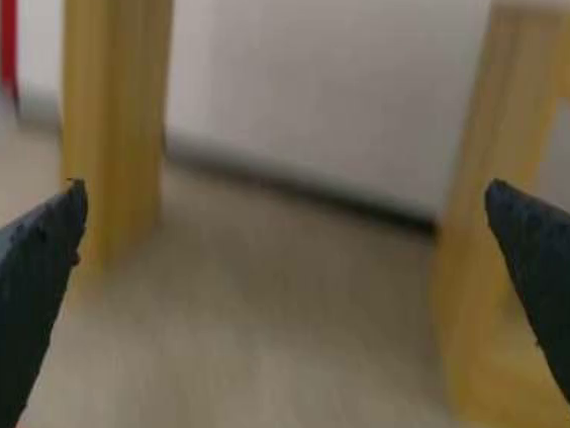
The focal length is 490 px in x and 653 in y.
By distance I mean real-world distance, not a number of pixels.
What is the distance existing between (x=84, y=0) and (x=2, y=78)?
1.052 m

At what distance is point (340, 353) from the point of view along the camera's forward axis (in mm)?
817

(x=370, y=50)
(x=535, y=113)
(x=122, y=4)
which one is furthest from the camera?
(x=370, y=50)

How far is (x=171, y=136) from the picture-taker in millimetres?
1335

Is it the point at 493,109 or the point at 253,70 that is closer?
the point at 493,109

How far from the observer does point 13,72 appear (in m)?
1.496

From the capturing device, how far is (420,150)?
1245 mm

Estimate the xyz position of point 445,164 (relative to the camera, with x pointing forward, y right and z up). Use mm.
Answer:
(1243, 395, 93)

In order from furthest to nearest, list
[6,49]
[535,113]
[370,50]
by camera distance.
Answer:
[6,49] > [370,50] > [535,113]

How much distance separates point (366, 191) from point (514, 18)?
0.560 meters

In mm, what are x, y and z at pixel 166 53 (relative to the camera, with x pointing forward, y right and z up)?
(1011, -253, 255)

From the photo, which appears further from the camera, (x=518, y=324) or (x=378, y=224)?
(x=378, y=224)

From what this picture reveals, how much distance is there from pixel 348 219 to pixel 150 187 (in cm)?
50.8

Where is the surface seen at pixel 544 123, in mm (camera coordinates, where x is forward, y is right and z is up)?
(637, 326, 86)

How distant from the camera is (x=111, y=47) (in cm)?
77.9

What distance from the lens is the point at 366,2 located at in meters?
1.200

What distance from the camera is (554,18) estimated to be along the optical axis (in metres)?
0.640

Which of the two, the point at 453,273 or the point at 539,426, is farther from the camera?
the point at 453,273

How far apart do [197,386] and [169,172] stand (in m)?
0.671

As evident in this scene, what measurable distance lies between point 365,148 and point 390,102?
0.343 feet

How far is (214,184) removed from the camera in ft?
4.175

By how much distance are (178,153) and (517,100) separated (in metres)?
0.889

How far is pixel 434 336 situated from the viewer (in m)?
0.915
